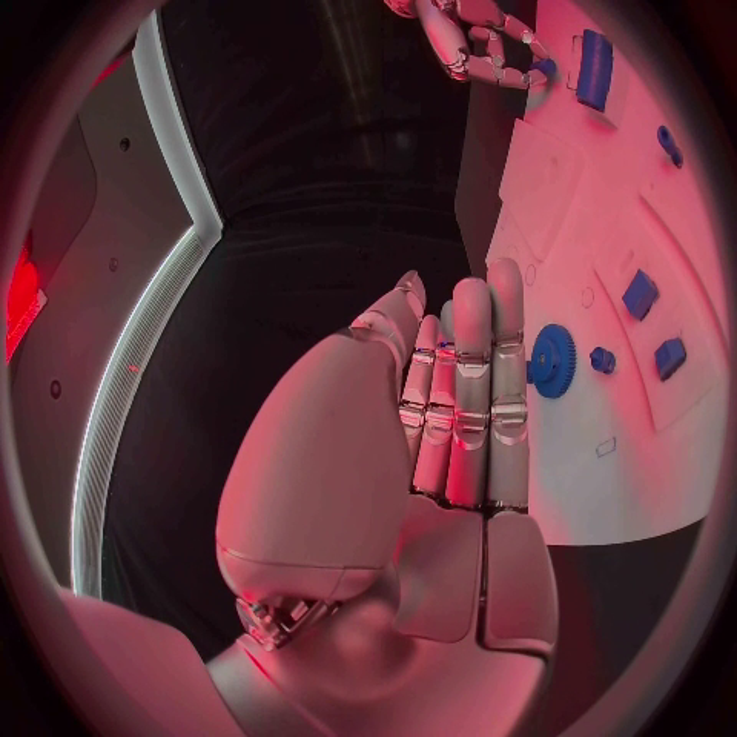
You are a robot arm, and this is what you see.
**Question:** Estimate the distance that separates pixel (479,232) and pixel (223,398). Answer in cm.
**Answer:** About 101.6cm.

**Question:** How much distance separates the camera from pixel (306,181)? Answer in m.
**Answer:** That's 1.037m.

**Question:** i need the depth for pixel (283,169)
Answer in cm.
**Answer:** I'd say 99.7cm.

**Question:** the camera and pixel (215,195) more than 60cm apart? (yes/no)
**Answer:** Yes.

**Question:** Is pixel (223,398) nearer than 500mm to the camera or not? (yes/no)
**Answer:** No.

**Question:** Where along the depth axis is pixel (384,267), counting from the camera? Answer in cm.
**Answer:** Around 93.7cm.

